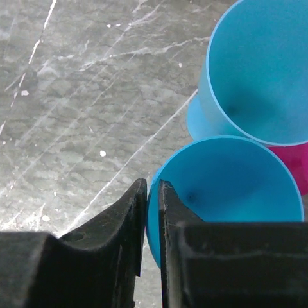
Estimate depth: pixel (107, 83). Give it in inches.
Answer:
Approximately 12.3 in.
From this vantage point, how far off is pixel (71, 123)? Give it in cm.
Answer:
Approximately 31.2 cm.
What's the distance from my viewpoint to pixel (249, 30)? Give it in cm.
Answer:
Approximately 16.8 cm.
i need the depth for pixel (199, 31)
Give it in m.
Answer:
Approximately 0.311 m.
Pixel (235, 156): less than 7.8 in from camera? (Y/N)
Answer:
Y.
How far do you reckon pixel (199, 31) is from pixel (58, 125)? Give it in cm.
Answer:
Approximately 19.0 cm.
